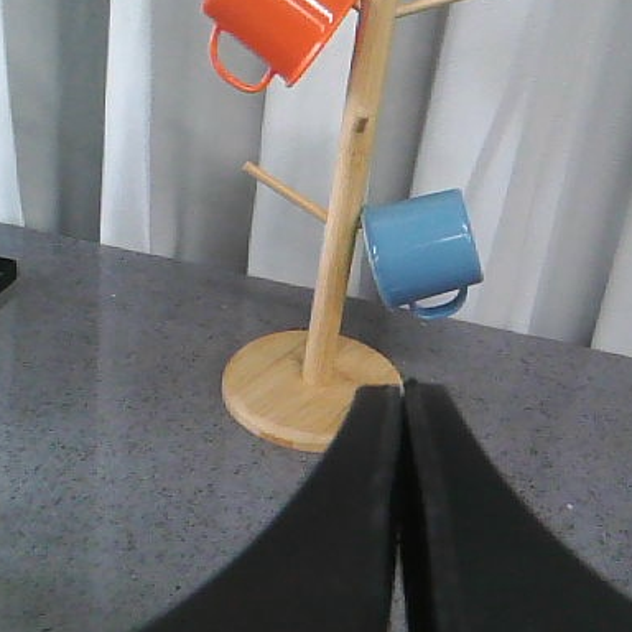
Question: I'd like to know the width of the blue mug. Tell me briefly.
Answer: Just about 6.6cm.

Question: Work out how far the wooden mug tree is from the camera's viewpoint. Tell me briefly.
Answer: I'd estimate 56.2cm.

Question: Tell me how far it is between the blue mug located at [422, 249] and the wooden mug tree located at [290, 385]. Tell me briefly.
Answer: My estimate is 14.2cm.

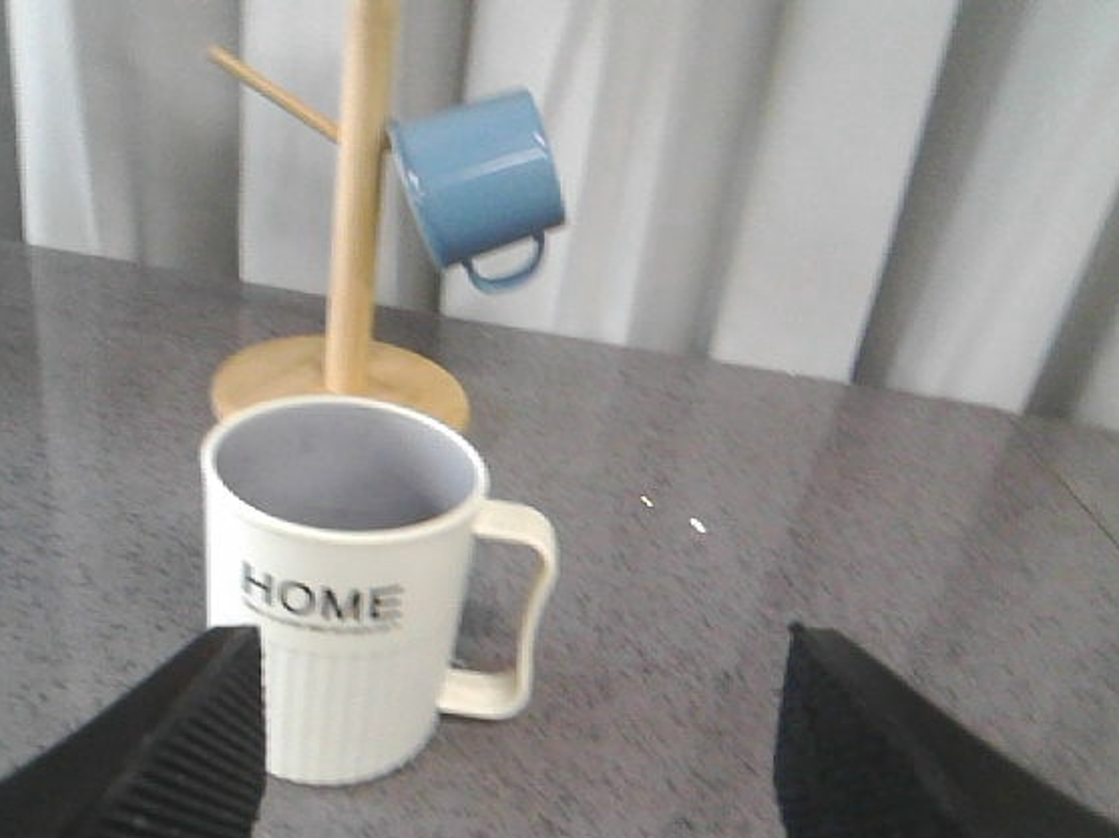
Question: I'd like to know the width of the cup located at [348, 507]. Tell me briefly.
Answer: Just about 10.4cm.

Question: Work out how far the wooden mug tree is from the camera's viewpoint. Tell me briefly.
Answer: I'd estimate 49.8cm.

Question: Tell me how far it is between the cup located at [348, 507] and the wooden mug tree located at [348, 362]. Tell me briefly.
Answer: My estimate is 17.4cm.

